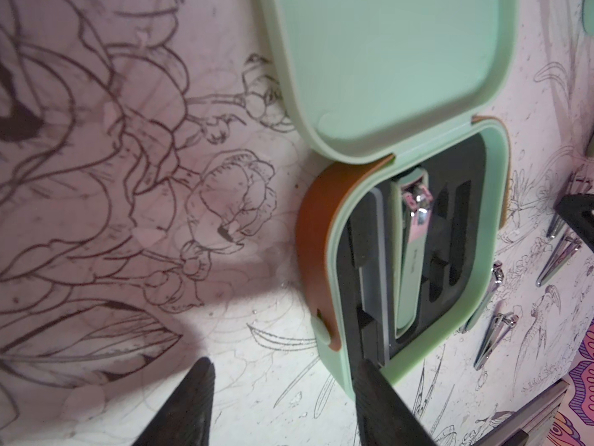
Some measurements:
> Tell me the distance between the camera and the mint-handled clipper near <416, 247>. Tell me briefly.
About 12 cm.
> Tell me the distance between the camera and the surface at <545, 371>. Tell me briefly.
About 42 cm.
> Tell me the distance between the camera and the surface at <563, 176>. Tell me briefly.
About 23 cm.
> Tell me the distance between the camera and the surface at <528, 355>. Tell me briefly.
About 35 cm.
> Tell me the distance between the camera and the surface at <314, 31>. Tell me briefly.
About 8 cm.
> Tell me the distance between the camera and the surface at <414, 299>. Tell me briefly.
About 14 cm.
> Depth check: which is nearer the camera, the surface at <520, 201> or the surface at <174, 9>? Tell me briefly.
It looks like the surface at <174, 9> is nearer.
> How far off is the mint-handled clipper near <416, 247> from the surface at <314, 31>? Tell me briefly.
That's roughly 9 cm.
